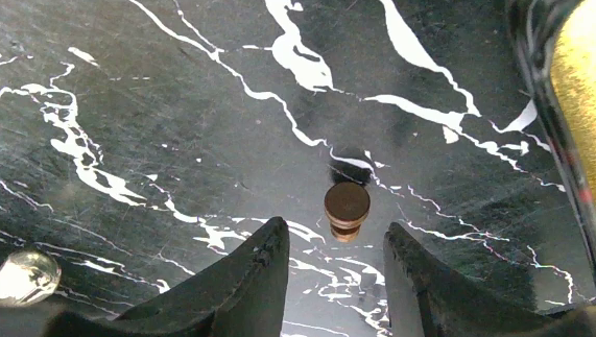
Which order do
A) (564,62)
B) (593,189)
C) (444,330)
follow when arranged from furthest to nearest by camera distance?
(593,189)
(564,62)
(444,330)

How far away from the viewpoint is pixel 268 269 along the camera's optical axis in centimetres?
10.3

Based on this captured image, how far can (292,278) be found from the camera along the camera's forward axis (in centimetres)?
23.2

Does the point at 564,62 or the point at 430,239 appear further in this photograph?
the point at 430,239

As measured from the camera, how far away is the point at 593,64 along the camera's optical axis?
0.101 metres

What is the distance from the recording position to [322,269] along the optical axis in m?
0.219

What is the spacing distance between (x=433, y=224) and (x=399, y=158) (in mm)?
43

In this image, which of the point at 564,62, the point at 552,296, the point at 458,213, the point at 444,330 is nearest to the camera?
the point at 444,330

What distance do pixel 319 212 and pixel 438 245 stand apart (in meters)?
0.053

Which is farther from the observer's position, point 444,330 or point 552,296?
point 552,296

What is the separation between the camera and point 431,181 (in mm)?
152

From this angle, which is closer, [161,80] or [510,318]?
[510,318]

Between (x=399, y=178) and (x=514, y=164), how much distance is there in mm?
38

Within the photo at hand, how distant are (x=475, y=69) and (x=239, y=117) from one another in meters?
0.071

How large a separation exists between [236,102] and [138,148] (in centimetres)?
4.8

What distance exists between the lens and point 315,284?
233 mm

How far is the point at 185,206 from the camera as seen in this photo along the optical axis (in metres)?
0.191

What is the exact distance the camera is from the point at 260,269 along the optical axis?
97 mm

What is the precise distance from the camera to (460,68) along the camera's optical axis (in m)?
0.114

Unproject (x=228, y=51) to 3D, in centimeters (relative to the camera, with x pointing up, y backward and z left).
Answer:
(3.1, -12.4, 1.8)

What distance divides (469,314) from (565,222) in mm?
116

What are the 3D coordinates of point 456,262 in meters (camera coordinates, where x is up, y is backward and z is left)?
(-0.042, -0.194, -0.071)

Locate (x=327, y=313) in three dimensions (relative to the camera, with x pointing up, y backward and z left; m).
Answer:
(-0.085, -0.264, -0.018)
